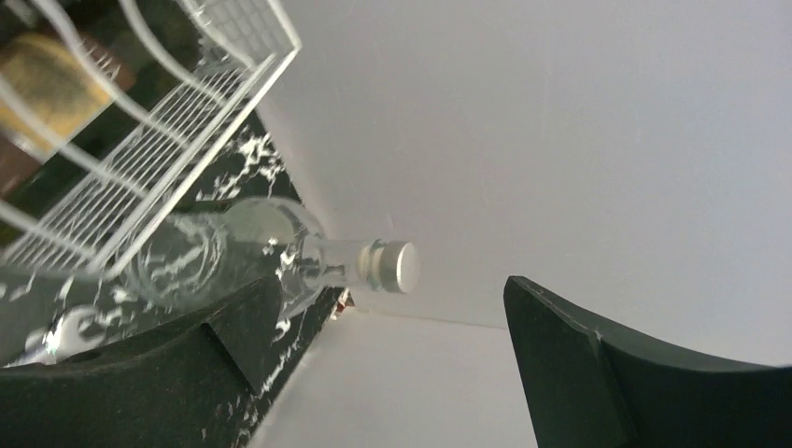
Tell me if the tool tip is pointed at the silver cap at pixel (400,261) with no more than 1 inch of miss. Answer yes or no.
no
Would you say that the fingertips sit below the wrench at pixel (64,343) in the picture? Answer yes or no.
no
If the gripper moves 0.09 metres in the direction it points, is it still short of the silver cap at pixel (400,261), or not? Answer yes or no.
no
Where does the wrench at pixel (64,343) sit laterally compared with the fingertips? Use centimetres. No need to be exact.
24 centimetres left
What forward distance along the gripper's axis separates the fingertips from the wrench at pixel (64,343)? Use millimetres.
45 millimetres
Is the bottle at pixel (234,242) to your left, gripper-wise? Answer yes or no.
yes
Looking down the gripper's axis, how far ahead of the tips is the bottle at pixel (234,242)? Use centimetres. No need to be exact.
9 centimetres
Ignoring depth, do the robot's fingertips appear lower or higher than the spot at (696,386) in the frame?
higher
